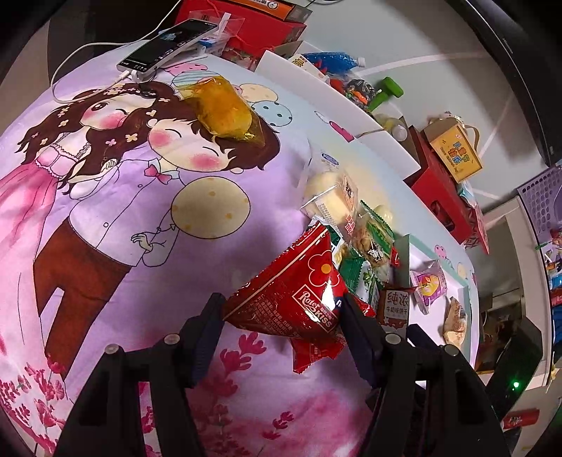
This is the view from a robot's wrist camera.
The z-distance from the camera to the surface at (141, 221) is 14.3 cm.
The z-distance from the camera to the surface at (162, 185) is 15.9 cm.
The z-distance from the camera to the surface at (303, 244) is 10.9 cm.
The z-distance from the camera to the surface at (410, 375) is 5.2 cm.
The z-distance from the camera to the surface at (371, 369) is 6.5 cm.
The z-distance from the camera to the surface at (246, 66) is 37.9 cm.
